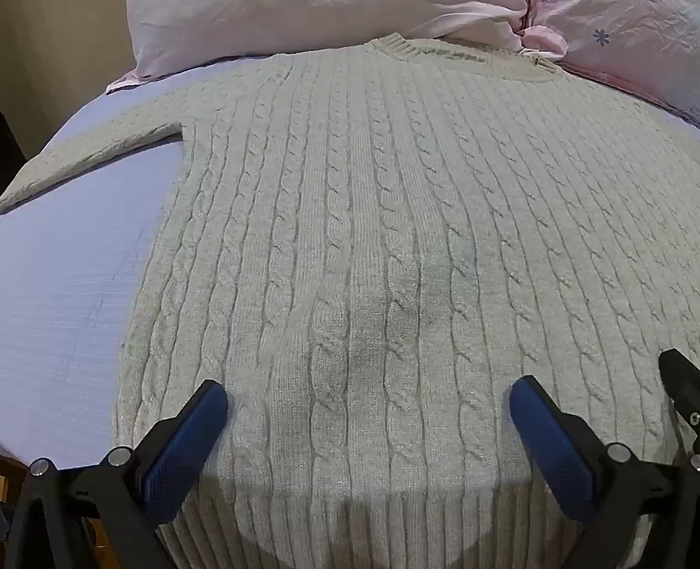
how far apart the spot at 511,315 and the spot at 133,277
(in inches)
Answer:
approximately 7.5 in
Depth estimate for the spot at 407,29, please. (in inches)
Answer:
approximately 16.7 in
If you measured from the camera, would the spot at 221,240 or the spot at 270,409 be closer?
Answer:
the spot at 270,409
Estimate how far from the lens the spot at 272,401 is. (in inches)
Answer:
approximately 4.4 in
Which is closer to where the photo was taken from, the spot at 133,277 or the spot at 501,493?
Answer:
the spot at 501,493
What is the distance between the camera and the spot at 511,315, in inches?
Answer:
approximately 5.2 in
